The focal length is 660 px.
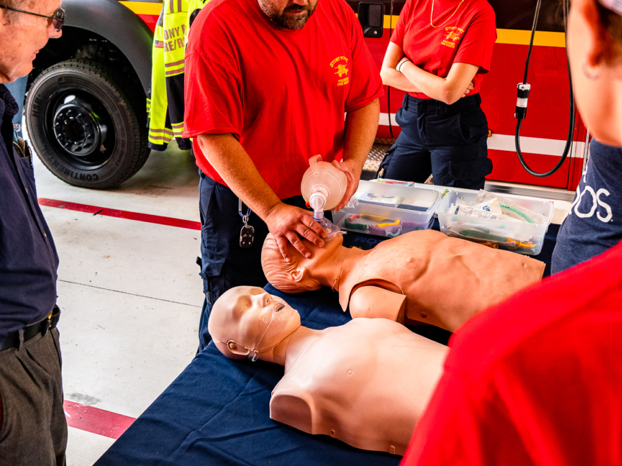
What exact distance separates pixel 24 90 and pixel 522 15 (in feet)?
12.7

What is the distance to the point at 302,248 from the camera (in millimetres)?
2263

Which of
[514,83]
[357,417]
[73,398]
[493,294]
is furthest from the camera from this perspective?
[514,83]

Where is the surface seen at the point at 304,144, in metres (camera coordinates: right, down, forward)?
(-0.02, -0.34, 2.52)

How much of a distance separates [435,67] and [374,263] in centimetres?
148

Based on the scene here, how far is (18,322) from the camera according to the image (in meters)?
1.63

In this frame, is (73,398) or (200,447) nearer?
(200,447)

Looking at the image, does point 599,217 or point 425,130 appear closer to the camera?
point 599,217

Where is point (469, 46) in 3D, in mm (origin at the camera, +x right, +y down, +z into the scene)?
(766, -902, 3065)

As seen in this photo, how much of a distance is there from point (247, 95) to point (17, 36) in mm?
979

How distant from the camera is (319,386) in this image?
1.67 meters

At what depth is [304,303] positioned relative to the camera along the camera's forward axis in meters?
2.29

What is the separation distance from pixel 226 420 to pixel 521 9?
288cm

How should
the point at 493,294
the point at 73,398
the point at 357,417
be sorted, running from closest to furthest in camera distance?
the point at 357,417 → the point at 493,294 → the point at 73,398

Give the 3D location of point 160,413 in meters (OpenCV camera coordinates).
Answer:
(-0.39, 0.46, 1.79)

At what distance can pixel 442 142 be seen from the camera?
3.35 meters

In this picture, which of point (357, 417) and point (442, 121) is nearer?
point (357, 417)

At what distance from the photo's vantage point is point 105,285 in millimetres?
4075

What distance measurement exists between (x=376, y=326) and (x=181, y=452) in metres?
0.60

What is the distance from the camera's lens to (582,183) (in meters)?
1.85

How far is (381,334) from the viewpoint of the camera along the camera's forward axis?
5.98 feet

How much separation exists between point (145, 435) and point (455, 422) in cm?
128

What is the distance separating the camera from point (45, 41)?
1592mm
